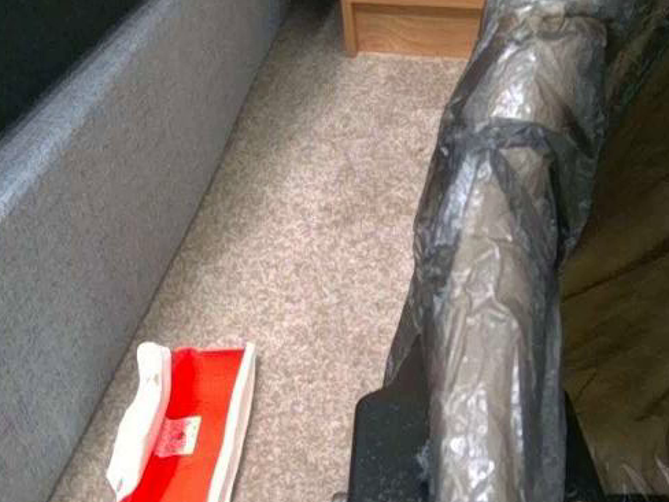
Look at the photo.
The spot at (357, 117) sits 79.3 centimetres from the camera.
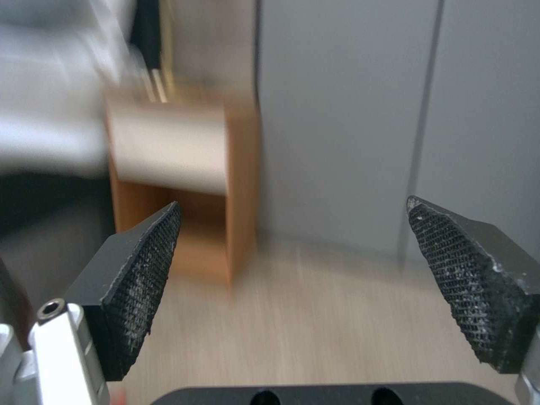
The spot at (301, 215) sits 105.1 centimetres from the camera.
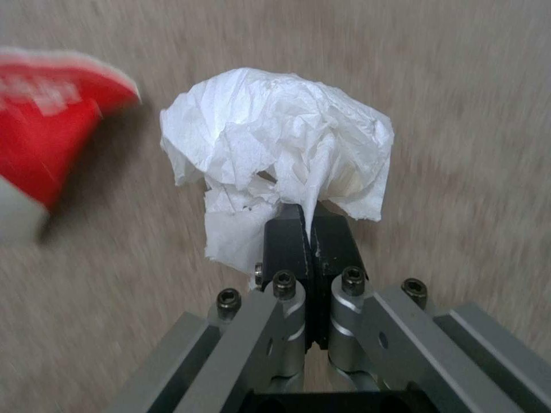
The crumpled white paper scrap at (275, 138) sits 13.7 centimetres from the camera.
